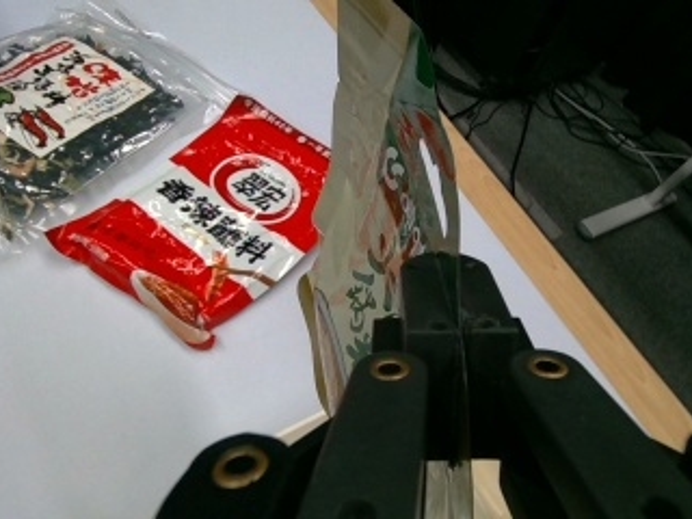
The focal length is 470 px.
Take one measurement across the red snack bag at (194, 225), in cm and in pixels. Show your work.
Real span ≈ 20.8 cm
Endpoints: (127, 291), (295, 128)
Span in pixels = √((295 − 127)² + (291 − 128)²) = 234 px
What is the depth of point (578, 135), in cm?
180.6
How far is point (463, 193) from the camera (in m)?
0.519
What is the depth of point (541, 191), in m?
1.584
